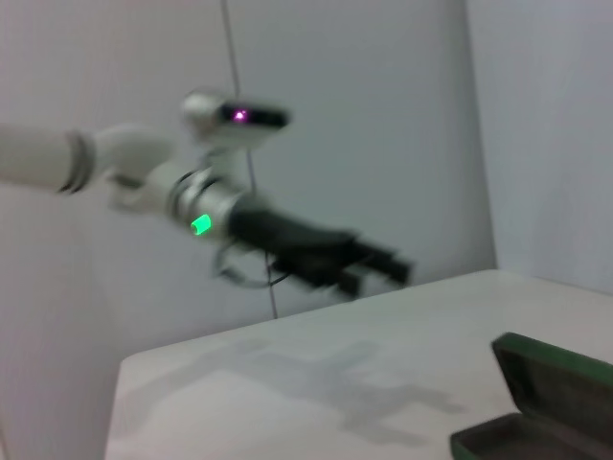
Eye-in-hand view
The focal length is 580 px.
How far is the point at (272, 408) from me, looking through this camera? 0.600 m
Any idea how far the point at (590, 53) is from the point at (393, 32)? 0.303 m
Can you tell how far the point at (126, 431) is from the camera? 0.604 m
